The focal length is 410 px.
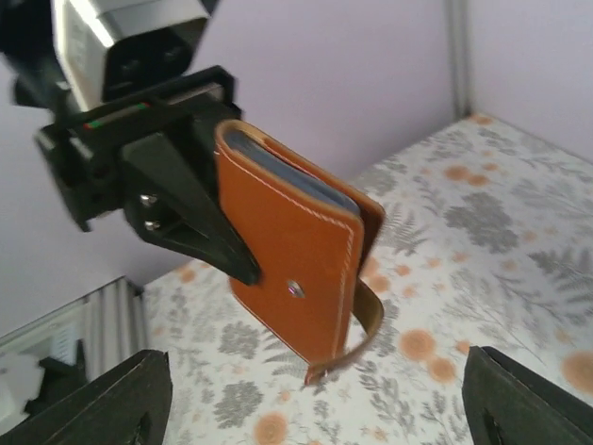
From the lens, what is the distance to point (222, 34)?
0.58 m

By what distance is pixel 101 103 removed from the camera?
0.18 m

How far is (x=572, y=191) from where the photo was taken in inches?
22.08

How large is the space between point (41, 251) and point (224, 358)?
0.36m

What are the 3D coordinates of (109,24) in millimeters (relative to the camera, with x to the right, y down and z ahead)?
(-61, -64, 134)

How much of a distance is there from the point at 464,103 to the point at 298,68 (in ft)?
1.17

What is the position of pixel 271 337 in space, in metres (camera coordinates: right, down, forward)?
(-0.034, 0.156, 0.547)

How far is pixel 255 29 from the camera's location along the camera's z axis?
59.5cm

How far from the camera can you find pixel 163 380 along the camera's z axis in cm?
9.5

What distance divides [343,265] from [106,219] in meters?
0.63

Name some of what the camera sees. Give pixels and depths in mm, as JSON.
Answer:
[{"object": "holder", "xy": [288, 251], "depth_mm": 154}]

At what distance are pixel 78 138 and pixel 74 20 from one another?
4.9cm

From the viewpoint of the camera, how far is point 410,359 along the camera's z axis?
462 millimetres

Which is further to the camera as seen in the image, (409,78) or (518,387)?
(409,78)

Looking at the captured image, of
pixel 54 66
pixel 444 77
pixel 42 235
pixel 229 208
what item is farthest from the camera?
pixel 444 77

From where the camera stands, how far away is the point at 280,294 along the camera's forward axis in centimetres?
17.7

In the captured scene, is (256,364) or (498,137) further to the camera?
(498,137)

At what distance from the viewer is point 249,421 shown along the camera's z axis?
47.0cm
